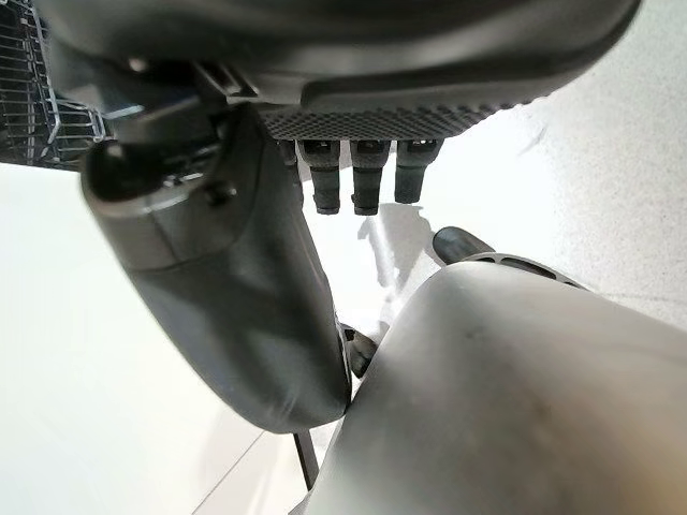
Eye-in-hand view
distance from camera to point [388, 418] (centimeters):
7.1
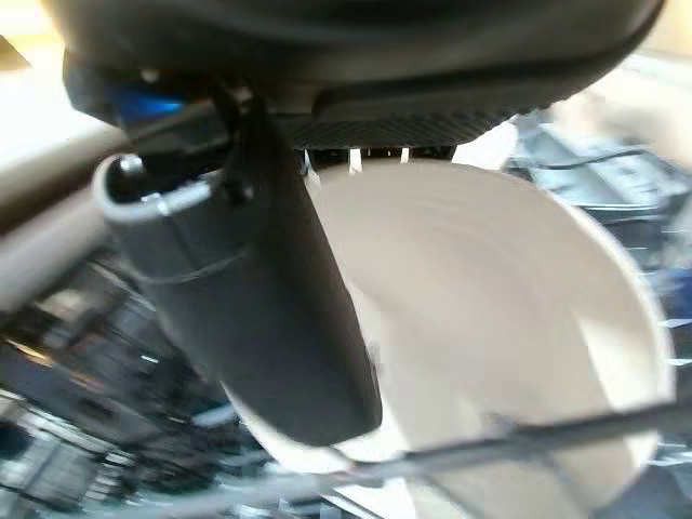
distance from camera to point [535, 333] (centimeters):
14.3
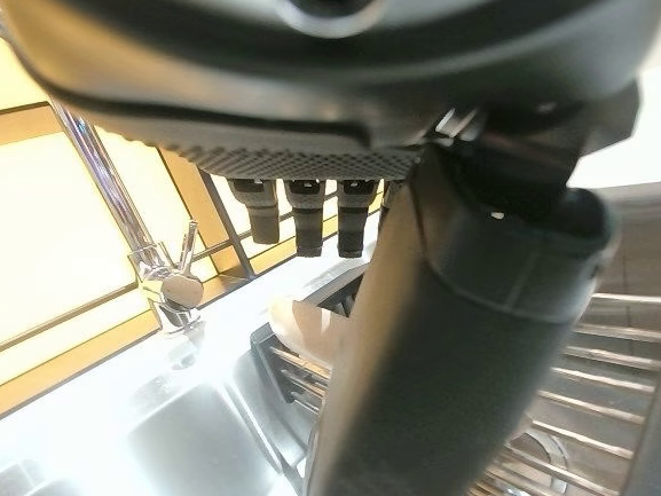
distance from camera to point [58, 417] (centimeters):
30.7
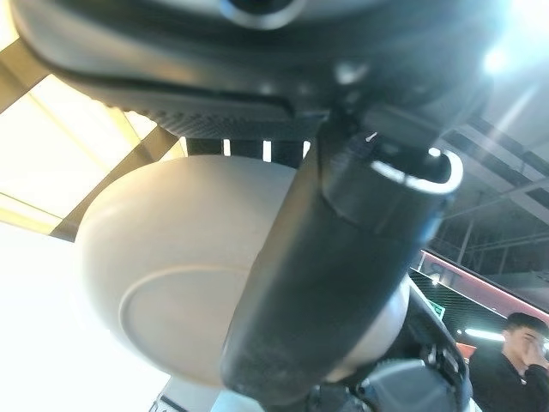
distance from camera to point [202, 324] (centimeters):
11.3
